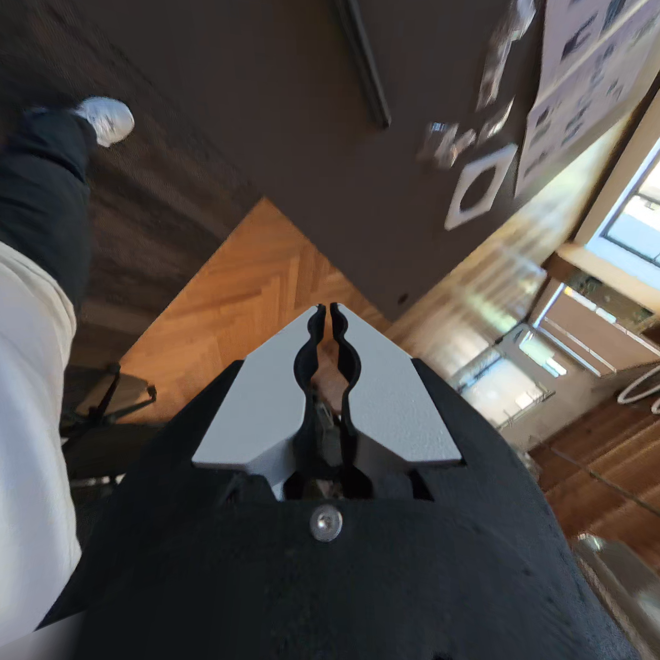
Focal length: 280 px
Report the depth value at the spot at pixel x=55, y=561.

0.226 metres.

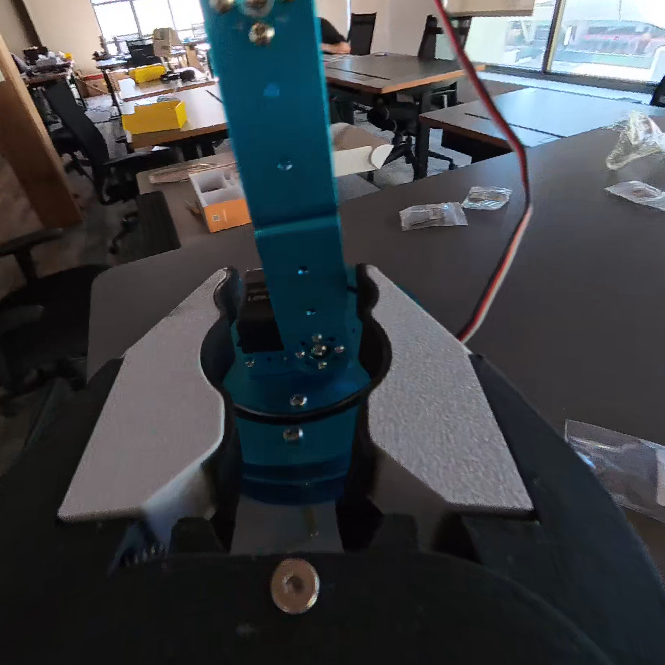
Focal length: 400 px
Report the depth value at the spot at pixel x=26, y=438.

1.469 metres.

